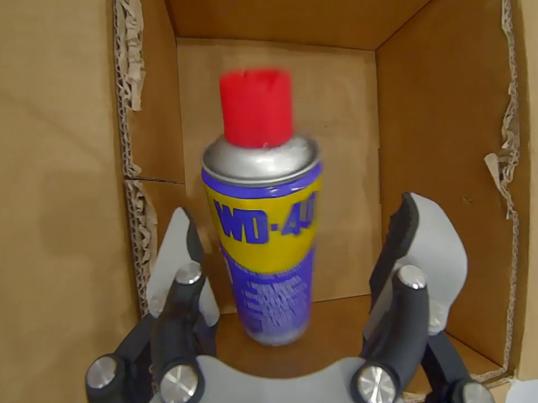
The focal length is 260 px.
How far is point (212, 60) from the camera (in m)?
0.251
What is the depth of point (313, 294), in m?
0.289
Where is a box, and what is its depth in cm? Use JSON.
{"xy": [422, 91], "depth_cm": 22.7}
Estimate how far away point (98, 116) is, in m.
0.101
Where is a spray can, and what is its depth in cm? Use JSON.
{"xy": [260, 173], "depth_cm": 11.0}
